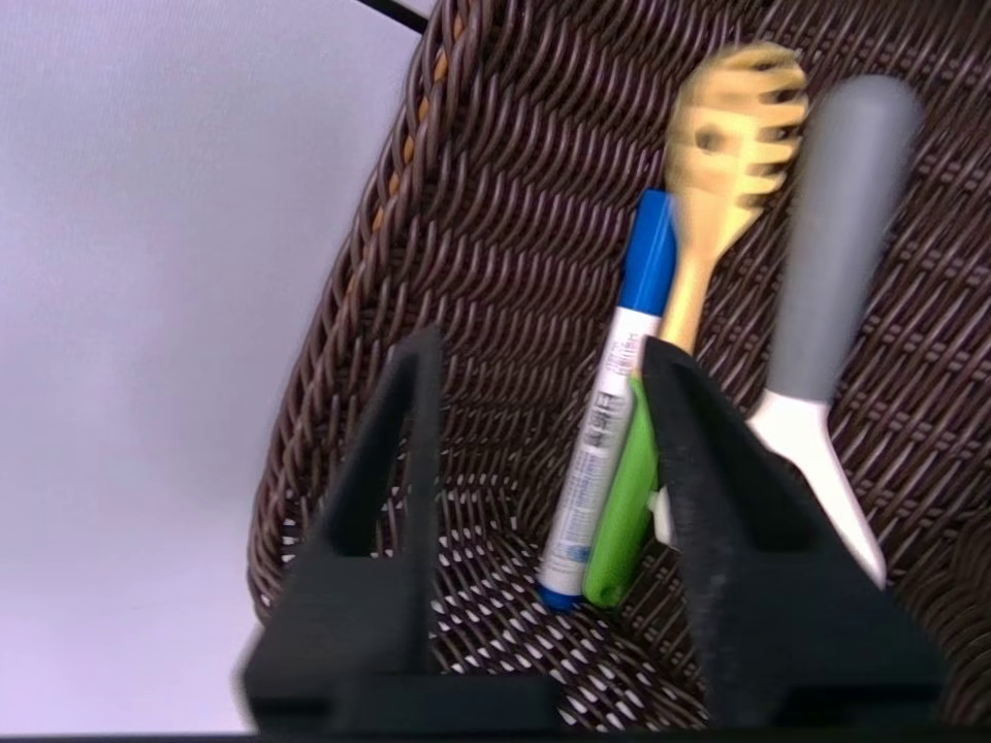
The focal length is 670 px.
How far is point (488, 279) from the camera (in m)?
0.207
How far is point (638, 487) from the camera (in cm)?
22.9
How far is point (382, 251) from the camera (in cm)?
18.1
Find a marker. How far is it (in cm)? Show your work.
Pixel: (647, 264)
Edge pixels: (555, 608), (668, 196)
Apparent size = √((668 − 555)² + (608 − 196)²) = 427 px
Real size ≈ 15.0 cm
Distance from the camera = focal length × real size / apparent size = 670 × 15.0 / 427 = 23.5 cm
